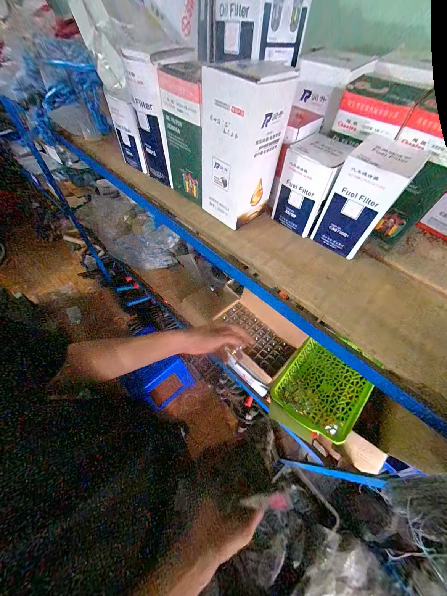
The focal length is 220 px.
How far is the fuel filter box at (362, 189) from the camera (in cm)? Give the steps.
Edge pixels: (400, 142), (320, 244)
Real span ≈ 21.5 cm
Span in pixels = √((400 − 320)² + (244 − 142)²) = 130 px
Depth = focal length × real span / span in pixels = 220 × 21.5 / 130 = 36.4 cm
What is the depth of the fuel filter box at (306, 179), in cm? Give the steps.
Edge pixels: (326, 136), (280, 224)
Real span ≈ 18.1 cm
Span in pixels = √((326 − 280)² + (224 − 136)²) = 99 px
Depth = focal length × real span / span in pixels = 220 × 18.1 / 99 = 40.2 cm
